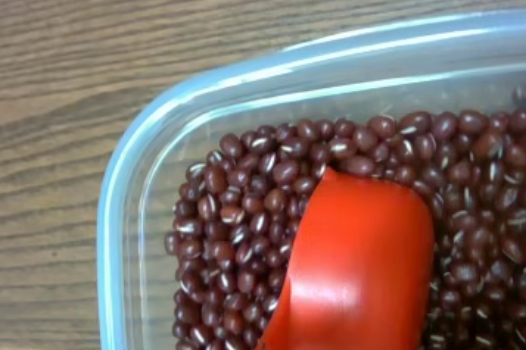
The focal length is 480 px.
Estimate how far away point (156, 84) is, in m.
0.21
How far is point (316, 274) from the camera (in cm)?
11.2
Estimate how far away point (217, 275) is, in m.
0.14
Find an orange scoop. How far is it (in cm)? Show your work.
Position in the image: (345, 327)
Endpoints: (289, 264), (423, 310)
Span in pixels = √((423 − 289)² + (310 − 264)²) = 142 px
Real span ≈ 3.6 cm
Distance from the camera = focal length × real span / span in pixels = 480 × 3.6 / 142 = 12.2 cm
